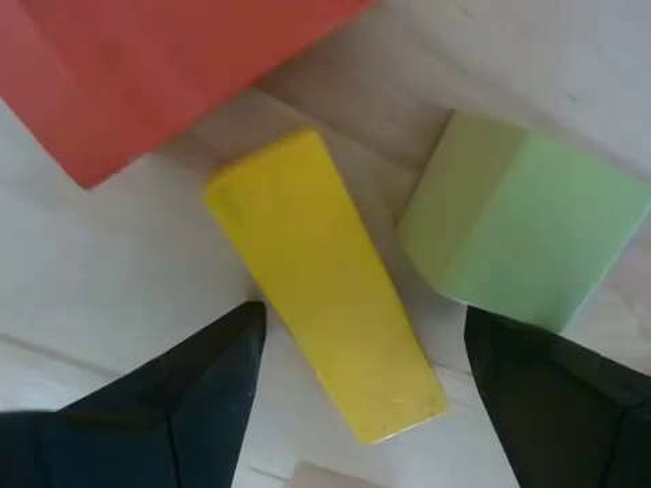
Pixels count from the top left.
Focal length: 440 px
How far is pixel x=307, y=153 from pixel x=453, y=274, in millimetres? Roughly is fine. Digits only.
32
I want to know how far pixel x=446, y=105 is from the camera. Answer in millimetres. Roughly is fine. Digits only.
82
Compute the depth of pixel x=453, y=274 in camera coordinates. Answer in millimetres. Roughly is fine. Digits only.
71
